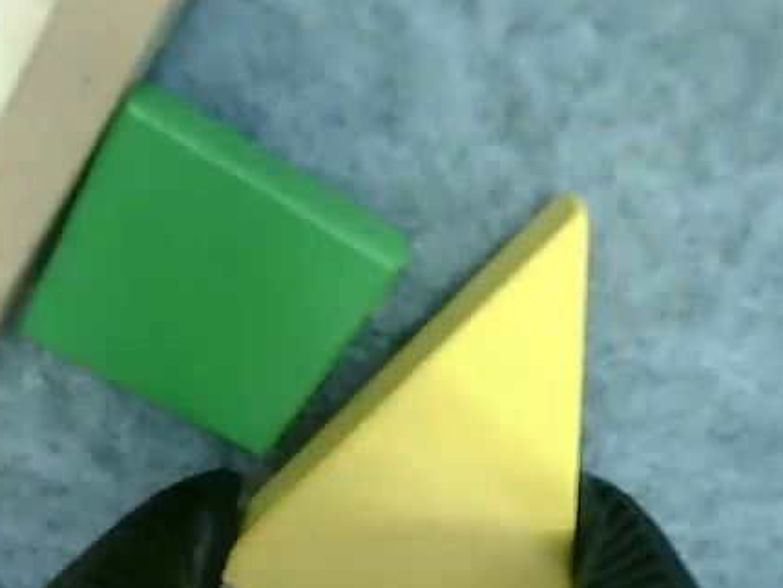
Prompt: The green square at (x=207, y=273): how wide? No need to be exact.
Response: It measures about 3 centimetres.

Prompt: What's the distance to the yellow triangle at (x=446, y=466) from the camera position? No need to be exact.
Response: It's roughly 10 centimetres from the lens.

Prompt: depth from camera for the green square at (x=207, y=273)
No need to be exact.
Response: It's about 9 centimetres away.

